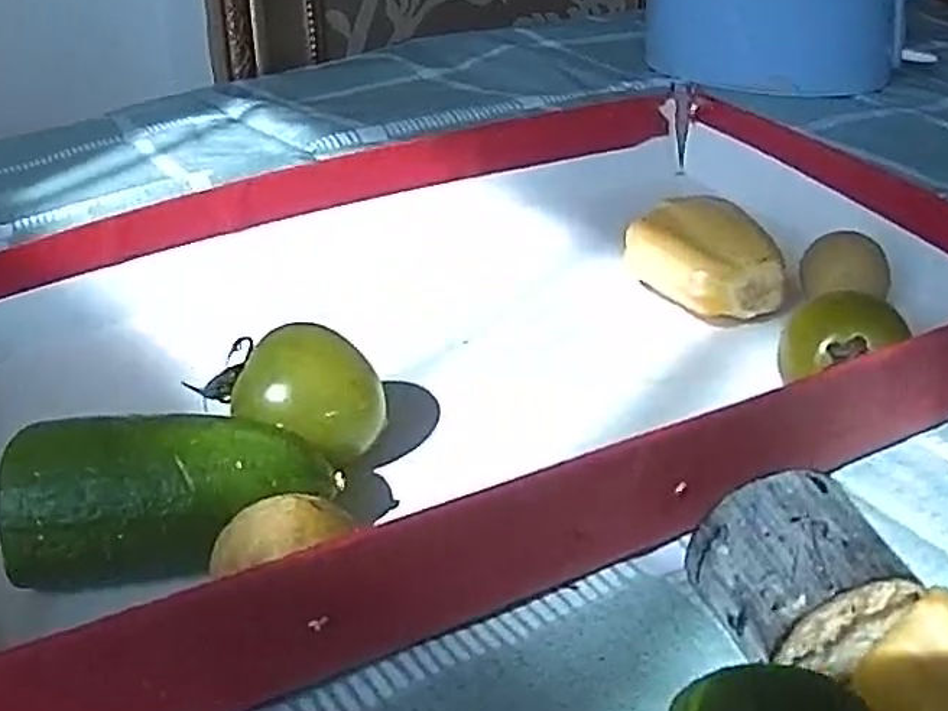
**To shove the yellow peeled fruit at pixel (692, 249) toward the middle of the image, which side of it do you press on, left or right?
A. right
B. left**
A.

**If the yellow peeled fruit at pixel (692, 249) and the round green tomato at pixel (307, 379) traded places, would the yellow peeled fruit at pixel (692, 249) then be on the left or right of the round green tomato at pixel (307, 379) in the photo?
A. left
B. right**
A.

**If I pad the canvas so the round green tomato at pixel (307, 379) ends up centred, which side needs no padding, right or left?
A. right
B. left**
A.

